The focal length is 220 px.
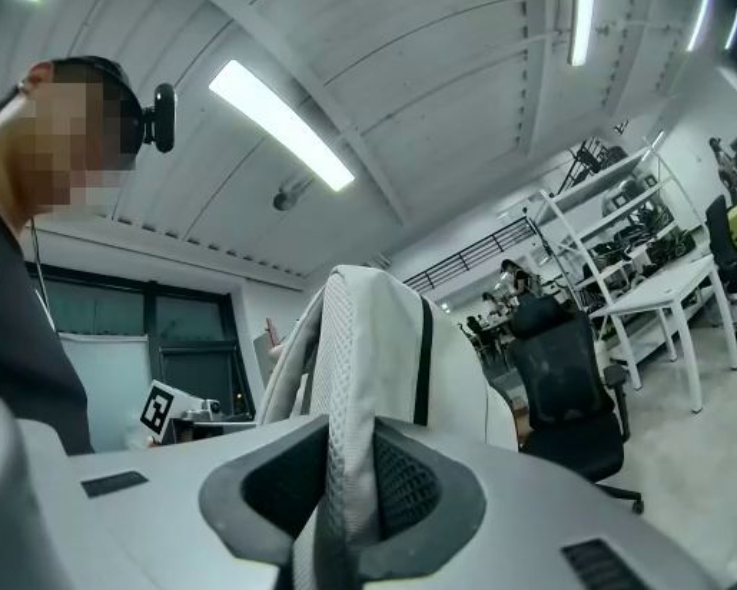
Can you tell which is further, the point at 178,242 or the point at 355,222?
the point at 355,222

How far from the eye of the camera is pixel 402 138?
75.04 inches

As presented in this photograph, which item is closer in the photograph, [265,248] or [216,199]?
[216,199]

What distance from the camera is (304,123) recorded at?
1108 mm

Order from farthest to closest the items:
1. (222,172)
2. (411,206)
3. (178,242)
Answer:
(411,206), (178,242), (222,172)

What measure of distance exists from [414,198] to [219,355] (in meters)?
3.211

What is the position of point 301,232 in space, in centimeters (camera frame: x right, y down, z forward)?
(-83.3, -79.2, 259.0)

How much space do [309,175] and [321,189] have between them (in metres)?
0.239

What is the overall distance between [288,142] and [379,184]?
1092 mm

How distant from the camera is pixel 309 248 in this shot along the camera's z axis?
2.963 metres

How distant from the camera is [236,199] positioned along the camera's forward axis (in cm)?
174.7

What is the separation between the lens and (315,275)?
3563 millimetres

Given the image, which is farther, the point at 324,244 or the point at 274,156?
the point at 324,244

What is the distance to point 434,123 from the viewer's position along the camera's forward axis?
72.62 inches

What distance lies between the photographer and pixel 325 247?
10.144 ft

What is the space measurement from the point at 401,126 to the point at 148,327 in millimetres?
3085

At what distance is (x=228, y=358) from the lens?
2198 millimetres

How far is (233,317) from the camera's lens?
2421 millimetres

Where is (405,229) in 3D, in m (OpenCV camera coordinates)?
(0.535, -0.930, 3.039)

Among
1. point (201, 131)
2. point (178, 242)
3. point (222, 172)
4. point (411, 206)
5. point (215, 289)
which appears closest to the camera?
point (201, 131)

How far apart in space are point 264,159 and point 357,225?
5.131 ft

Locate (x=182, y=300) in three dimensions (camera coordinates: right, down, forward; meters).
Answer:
(-2.182, 0.025, 2.022)

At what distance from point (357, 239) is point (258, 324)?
186.4 cm
